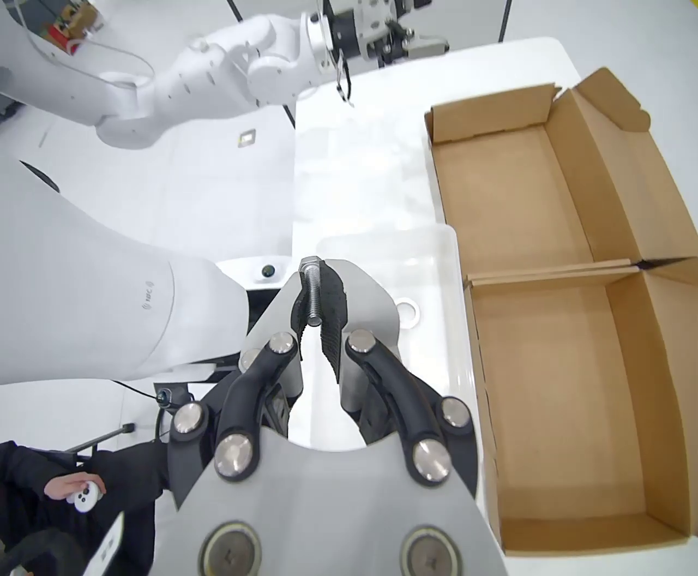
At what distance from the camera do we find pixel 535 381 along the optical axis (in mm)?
345

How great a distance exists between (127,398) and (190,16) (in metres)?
3.057

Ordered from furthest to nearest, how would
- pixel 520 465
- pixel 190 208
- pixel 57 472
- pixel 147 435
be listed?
pixel 190 208 → pixel 147 435 → pixel 57 472 → pixel 520 465

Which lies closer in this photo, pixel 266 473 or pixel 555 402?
pixel 266 473

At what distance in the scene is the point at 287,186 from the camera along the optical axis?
1.345 m

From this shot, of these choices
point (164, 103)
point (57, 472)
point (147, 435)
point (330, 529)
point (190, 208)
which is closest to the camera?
point (330, 529)

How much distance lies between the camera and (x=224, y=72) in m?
0.362

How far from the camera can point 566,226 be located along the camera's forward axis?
1.277ft

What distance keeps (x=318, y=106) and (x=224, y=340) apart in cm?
55.9

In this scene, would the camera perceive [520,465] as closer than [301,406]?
Yes

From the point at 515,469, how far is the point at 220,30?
0.727 meters

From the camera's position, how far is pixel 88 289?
0.286m

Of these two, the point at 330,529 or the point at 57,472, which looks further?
the point at 57,472

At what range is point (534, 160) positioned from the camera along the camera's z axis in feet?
1.414

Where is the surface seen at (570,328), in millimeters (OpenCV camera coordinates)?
(335, 73, 350)

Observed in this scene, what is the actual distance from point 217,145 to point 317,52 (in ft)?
5.196

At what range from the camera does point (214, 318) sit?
1.441 feet

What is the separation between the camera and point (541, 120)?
44.1 centimetres

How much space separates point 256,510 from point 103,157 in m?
2.882

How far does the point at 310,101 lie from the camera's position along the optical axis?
619mm

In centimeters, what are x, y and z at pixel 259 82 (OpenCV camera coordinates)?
(-10.9, -27.8, 36.5)

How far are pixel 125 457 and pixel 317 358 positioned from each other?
79.7 centimetres

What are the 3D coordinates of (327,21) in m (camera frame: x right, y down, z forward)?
(-0.010, -0.331, 0.322)
